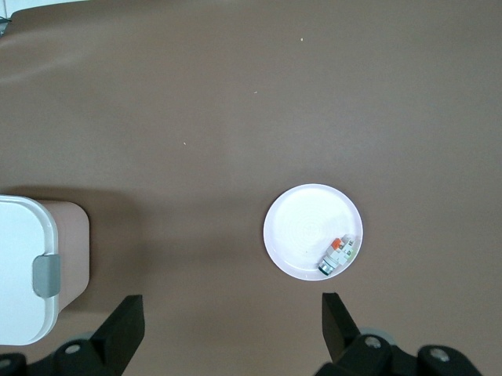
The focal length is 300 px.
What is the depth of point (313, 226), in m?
0.58
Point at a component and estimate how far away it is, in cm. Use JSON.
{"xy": [338, 253], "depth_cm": 55.1}
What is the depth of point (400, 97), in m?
0.56
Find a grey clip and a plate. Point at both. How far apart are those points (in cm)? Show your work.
Grey clip: at (45, 275), depth ≈ 46.2 cm
Plate: at (301, 227), depth ≈ 58.3 cm
Offset across the image ≈ 41.6 cm
Depth offset = 58.3 − 46.2 = 12.1 cm
Distance = √(offset across the image² + depth offset²) = √(41.6² + 12.1²) = 43.3 cm
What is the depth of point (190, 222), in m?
0.60
